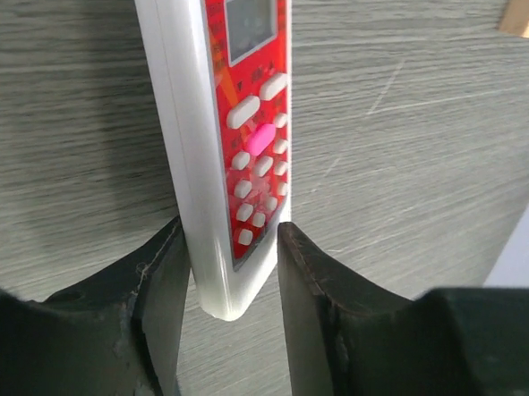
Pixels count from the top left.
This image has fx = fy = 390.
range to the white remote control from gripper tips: 8.4cm
